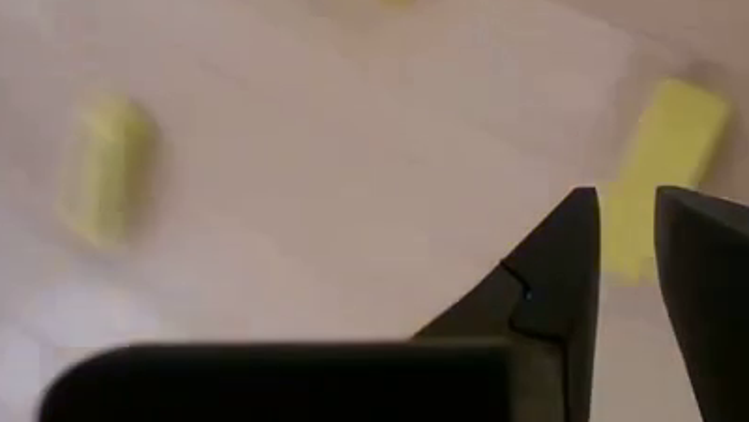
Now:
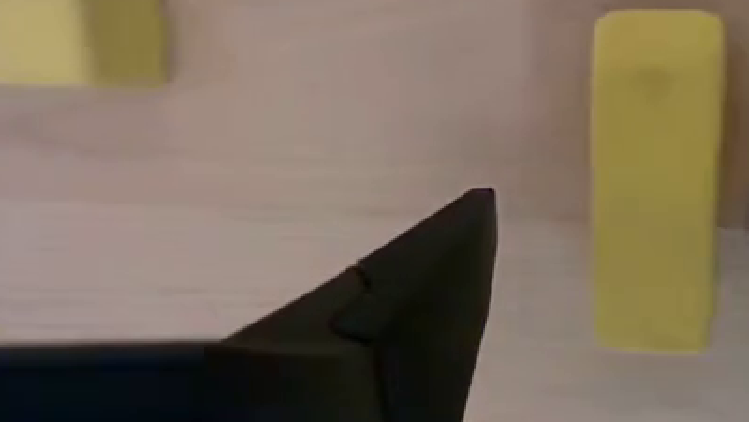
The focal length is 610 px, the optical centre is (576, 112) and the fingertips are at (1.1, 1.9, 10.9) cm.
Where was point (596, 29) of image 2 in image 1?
[659, 86]
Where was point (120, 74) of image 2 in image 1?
out of view
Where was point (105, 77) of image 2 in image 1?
out of view
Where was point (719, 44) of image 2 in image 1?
[720, 121]
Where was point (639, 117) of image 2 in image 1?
[660, 140]
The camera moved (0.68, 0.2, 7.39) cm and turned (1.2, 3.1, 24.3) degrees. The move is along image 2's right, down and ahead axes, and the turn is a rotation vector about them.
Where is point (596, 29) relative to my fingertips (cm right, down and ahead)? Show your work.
Same point in image 1: (659, 86)
Lens distortion: small
Without the rotation = (659, 86) rotated by (-1.2, -3.1, -24.3) degrees = (611, 74)
Disparity in y = 74 − 29 = 45 px
Pixels from centre = 74 − 112 = -38 px
Depth = (focal length × move down − pixels from centre × move ahead) / disparity = (610 × 0.2 − (-38) × 7.39) / 45 = (122 − (-280.82)) / 45 = 402.82 / 45 = 9.0 cm
Right of the camera = (x − centre x) × depth / focal length = (596 − 576) × 9.0 / 610 = 0.3 cm
Down from the camera = (y − centre y) × depth / focal length = (29 − 112) × 9.0 / 610 = -1.2 cm
From the fingertips = (right, down, depth) − fingertips = (0.3, -1.2, 9.0) − (1.1, 1.9, 10.9) = (-0.8, -3.1, -1.9) cm
Between the fingers? no
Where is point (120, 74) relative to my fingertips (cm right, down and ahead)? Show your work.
Same point in image 1: out of view, so can't triangulate
Estimated depth ≈ 11.4 cm
Right of the camera = (x − centre x) × depth / focal length = (120 − 576) × 11.4 / 610 = -8.5 cm
Down from the camera = (y − centre y) × depth / focal length = (74 − 112) × 11.4 / 610 = -0.7 cm
From the fingertips = (right, down, depth) − fingertips = (-8.5, -0.7, 11.4) − (1.1, 1.9, 10.9) = (-9.6, -2.6, 0.5) cm
Between the fingers? no
